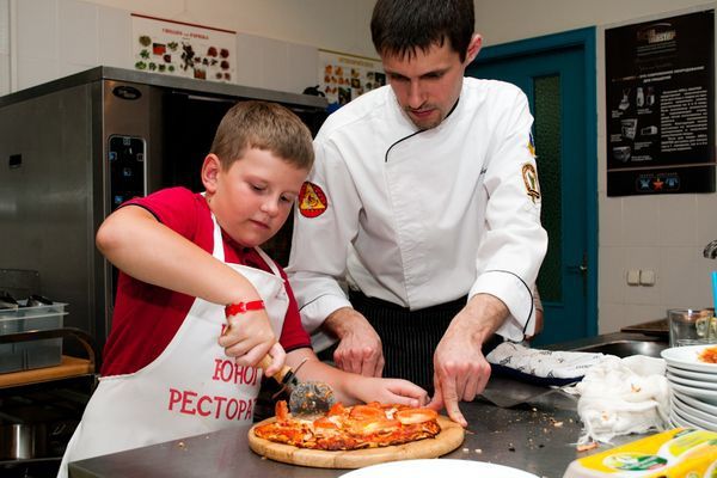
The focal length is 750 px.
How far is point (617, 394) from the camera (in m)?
1.148
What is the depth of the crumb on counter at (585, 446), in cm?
106.6
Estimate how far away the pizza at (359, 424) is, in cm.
109.2
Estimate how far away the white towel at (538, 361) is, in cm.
146.8
